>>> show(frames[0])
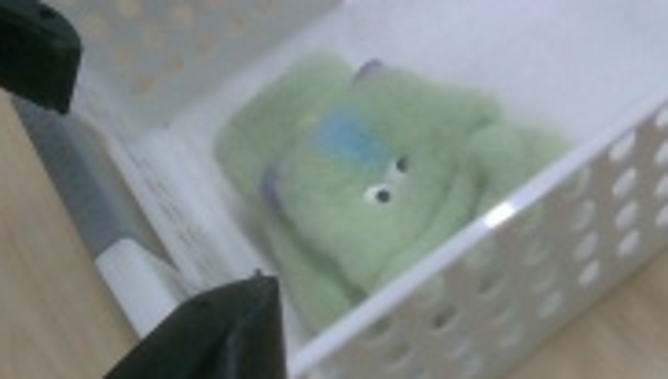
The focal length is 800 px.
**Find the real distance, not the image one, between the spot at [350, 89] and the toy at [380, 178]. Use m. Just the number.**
0.034

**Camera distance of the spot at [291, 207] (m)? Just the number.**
0.254

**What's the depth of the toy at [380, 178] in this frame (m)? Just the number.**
0.250

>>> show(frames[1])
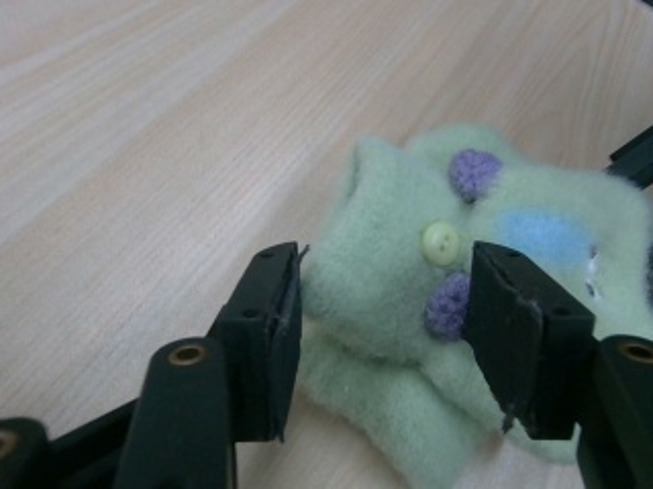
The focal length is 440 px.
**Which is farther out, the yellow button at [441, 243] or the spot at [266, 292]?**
yellow button at [441, 243]

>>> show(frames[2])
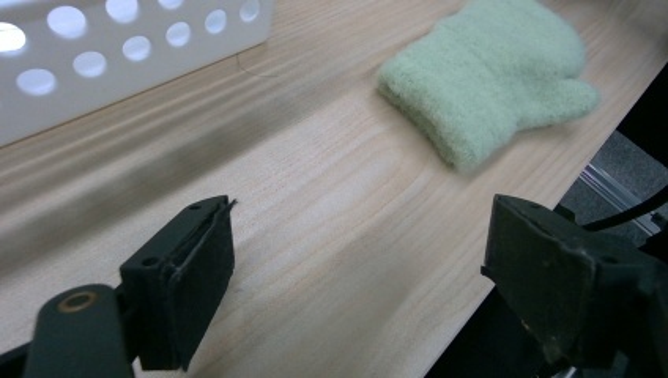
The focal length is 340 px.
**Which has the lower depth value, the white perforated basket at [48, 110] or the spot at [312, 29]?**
white perforated basket at [48, 110]

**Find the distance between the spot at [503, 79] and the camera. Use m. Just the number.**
0.150

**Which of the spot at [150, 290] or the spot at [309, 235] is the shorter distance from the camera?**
spot at [150, 290]

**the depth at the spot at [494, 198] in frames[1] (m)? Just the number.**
0.112

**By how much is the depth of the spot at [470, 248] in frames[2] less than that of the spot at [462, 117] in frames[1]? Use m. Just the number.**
0.066

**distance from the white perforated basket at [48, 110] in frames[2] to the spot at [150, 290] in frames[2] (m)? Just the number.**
0.088

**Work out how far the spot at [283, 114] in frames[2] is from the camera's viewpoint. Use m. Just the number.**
0.142

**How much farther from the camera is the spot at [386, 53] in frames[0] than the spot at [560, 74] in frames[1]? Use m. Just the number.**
0.117

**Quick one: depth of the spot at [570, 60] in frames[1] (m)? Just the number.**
0.234

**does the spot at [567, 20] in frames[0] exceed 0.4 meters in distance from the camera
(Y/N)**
N

